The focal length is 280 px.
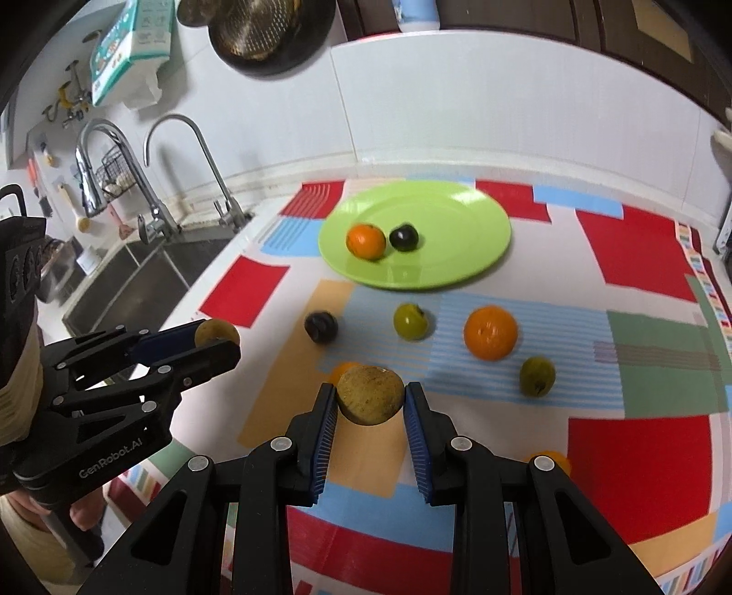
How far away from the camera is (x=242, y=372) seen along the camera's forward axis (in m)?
0.232

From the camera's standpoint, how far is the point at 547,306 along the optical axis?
216 millimetres

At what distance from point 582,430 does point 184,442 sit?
31.8cm

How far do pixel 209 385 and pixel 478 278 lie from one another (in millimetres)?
273

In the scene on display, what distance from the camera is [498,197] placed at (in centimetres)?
33.0

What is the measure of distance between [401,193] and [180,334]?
32.2cm

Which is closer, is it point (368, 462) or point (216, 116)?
point (368, 462)

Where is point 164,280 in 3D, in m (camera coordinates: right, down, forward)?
(-0.391, -0.065, 0.430)

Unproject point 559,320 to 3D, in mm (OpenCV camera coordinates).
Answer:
(164, 5, 204)

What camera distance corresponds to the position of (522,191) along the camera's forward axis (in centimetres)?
32.5

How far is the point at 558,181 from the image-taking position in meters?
0.303

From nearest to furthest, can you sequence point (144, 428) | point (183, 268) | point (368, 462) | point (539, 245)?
1. point (144, 428)
2. point (368, 462)
3. point (539, 245)
4. point (183, 268)

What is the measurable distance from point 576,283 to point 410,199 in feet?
0.766

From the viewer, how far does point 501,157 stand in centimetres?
32.6

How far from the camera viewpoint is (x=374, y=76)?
28.7cm

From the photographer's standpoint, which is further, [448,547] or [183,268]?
[183,268]

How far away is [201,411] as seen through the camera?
21.0cm
